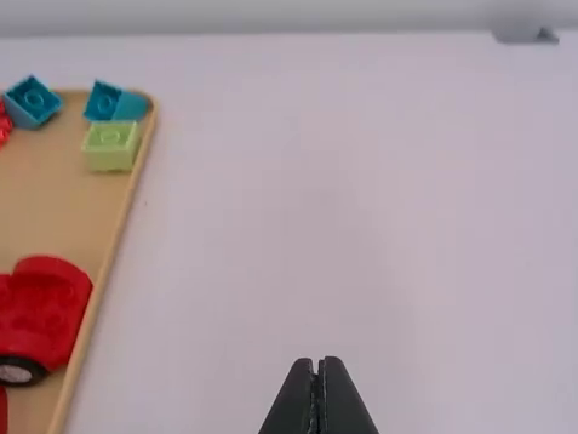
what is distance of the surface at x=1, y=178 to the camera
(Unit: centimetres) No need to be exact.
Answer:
Approximately 34 centimetres.
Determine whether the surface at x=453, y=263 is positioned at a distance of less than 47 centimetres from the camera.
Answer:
yes
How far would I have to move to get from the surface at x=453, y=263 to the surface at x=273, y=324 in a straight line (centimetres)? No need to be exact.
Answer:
roughly 11 centimetres
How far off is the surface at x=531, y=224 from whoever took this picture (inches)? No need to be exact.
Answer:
Roughly 12 inches from the viewpoint.
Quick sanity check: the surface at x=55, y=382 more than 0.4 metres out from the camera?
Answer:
no
